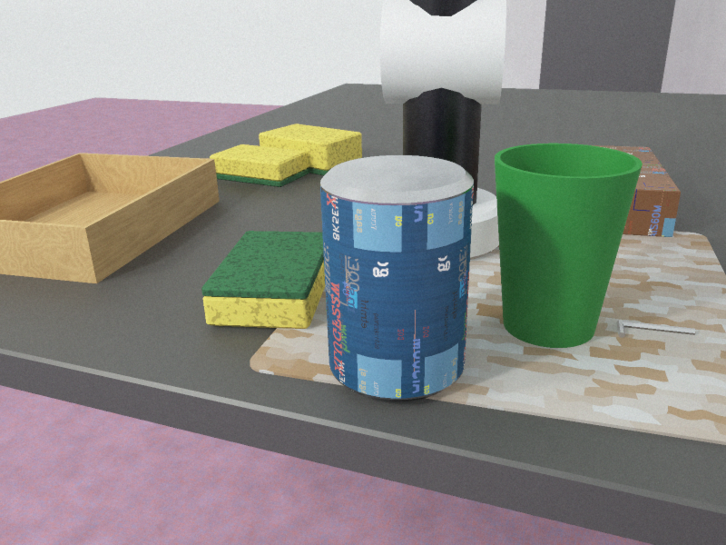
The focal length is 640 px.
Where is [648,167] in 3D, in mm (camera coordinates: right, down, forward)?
(254, -93, 573)

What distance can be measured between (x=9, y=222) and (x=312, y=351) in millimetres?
259

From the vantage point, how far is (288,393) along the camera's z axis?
0.337 m

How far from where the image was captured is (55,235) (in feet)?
1.512

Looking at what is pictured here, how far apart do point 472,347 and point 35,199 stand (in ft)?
1.485

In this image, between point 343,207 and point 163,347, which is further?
point 163,347

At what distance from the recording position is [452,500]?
4.049 ft

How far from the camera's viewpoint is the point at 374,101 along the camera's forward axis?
3.884 feet

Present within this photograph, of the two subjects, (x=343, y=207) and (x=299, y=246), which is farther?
(x=299, y=246)

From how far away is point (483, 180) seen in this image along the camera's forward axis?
2.275 feet

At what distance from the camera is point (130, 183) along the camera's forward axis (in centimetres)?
65.9

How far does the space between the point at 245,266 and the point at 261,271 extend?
0.014 metres

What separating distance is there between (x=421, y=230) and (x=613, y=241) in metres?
0.122

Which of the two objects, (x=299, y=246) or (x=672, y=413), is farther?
(x=299, y=246)

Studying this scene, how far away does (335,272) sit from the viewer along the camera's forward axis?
309 mm

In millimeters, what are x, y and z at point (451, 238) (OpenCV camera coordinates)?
(40, -16, 294)

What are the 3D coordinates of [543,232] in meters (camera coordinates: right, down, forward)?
(0.094, -0.021, 0.337)

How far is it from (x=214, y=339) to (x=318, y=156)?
0.370 metres

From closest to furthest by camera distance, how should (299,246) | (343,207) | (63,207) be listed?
(343,207) → (299,246) → (63,207)

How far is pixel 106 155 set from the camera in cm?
65.3

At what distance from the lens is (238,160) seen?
2.285 ft

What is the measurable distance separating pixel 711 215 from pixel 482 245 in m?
0.240

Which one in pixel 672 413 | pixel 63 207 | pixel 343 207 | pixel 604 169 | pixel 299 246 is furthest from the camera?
pixel 63 207
